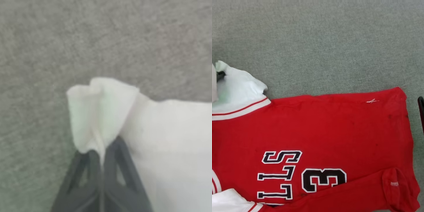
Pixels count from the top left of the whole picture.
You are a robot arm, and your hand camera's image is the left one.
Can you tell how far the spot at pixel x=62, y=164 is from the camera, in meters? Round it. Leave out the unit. 0.11
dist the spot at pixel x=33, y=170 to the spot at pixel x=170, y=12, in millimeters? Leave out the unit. 76
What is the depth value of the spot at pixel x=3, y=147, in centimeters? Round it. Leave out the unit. 11
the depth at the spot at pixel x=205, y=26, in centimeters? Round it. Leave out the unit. 12
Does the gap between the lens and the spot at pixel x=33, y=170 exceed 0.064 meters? Yes.
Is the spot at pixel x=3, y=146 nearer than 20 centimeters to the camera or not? Yes.
